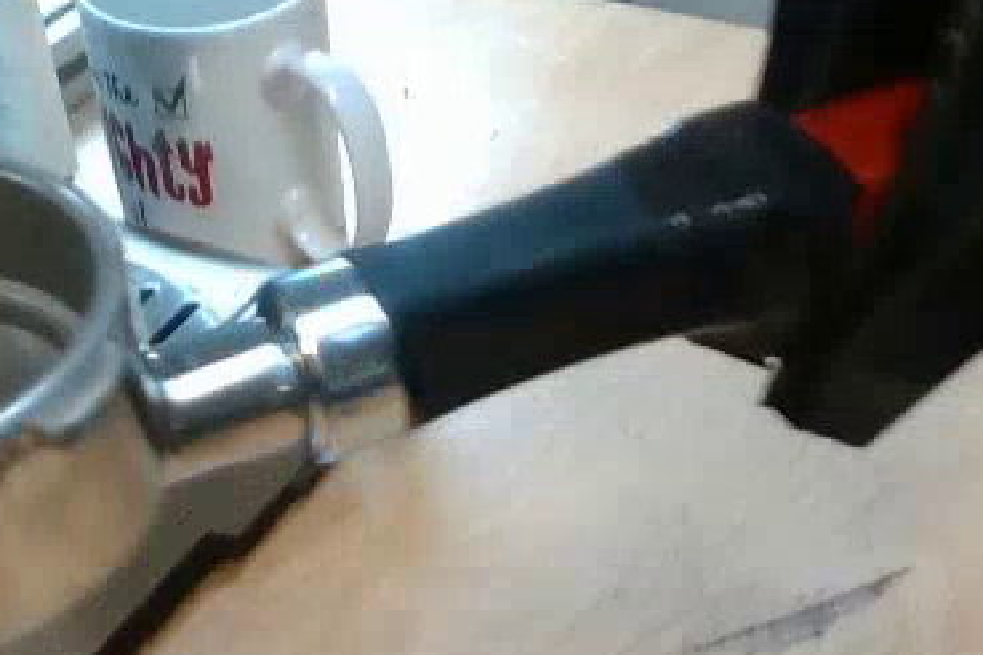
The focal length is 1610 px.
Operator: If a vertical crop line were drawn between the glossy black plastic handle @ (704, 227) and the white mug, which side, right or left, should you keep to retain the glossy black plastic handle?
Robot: Right
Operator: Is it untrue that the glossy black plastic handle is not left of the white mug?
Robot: No
